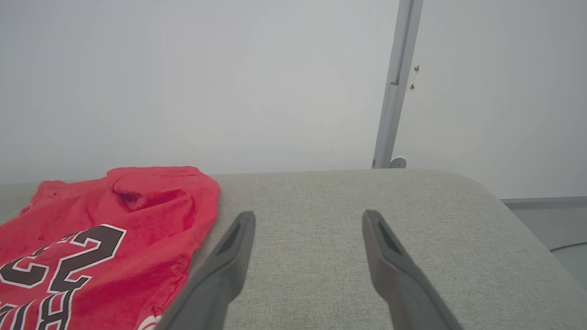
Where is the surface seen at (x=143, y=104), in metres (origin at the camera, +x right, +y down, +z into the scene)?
(-0.292, -0.117, 0.524)

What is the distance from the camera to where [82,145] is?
0.558m

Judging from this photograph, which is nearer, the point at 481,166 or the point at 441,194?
the point at 441,194

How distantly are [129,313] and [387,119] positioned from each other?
1.884 ft

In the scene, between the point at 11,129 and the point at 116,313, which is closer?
the point at 116,313

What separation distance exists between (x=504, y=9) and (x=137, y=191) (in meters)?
0.714

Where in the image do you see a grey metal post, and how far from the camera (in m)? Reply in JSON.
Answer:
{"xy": [397, 77], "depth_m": 0.559}

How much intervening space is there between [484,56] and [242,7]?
49.8 centimetres

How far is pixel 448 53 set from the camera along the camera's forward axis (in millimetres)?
536

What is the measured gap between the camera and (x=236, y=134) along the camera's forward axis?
57.4 cm

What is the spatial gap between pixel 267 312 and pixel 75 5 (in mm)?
548

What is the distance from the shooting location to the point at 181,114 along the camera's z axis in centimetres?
54.1

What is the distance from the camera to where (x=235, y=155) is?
60.1 centimetres

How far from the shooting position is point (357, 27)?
472mm

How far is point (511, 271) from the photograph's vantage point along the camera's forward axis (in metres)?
0.279

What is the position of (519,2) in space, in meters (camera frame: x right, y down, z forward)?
(0.438, -0.316, 0.487)

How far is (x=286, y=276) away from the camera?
269 mm

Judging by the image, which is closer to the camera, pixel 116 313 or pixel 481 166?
pixel 116 313
